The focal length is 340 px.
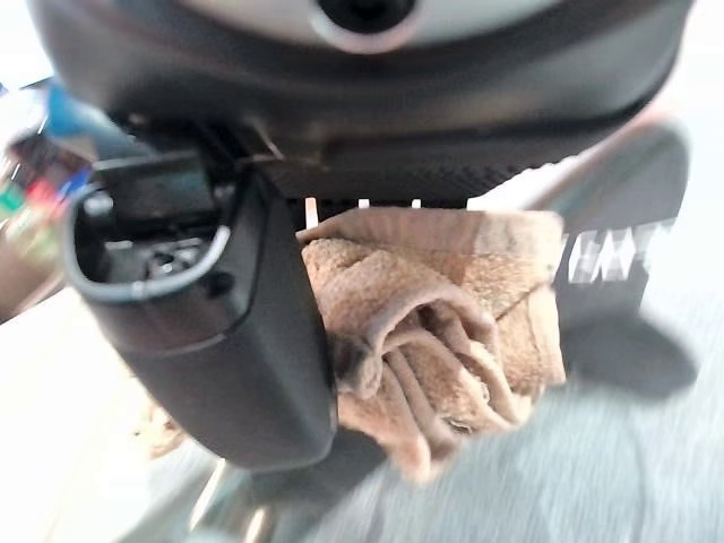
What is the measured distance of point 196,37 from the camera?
4.0 cm

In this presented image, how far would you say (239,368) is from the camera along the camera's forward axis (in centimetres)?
6.2

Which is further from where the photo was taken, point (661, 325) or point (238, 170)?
point (661, 325)

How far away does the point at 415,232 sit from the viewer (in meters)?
0.10

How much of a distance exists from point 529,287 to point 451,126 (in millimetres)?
69

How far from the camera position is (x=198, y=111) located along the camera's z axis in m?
0.05

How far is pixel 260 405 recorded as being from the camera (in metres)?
0.07

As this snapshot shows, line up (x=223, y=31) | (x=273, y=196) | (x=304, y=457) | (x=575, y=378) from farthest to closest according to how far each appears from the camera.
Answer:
1. (x=575, y=378)
2. (x=304, y=457)
3. (x=273, y=196)
4. (x=223, y=31)

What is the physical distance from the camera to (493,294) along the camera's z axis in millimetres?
102

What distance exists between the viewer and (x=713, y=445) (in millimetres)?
133

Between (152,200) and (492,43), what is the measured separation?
53 millimetres

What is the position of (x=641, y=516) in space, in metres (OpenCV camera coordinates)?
(0.106, 0.089, 0.127)

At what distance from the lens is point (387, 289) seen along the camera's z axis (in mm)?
88

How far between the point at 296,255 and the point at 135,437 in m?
0.11

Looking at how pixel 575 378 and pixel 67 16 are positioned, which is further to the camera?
pixel 575 378

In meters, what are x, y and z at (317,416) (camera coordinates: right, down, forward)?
(-0.010, 0.032, 0.080)

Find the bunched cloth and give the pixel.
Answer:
[441,339]

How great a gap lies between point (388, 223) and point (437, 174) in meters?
0.03
